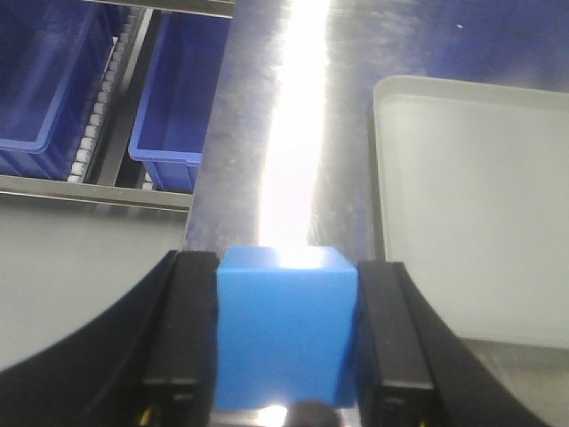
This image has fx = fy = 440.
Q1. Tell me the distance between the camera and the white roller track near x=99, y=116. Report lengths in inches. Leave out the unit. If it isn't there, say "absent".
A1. 42.1

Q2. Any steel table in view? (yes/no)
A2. Yes

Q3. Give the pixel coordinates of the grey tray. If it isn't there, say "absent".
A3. x=471, y=205

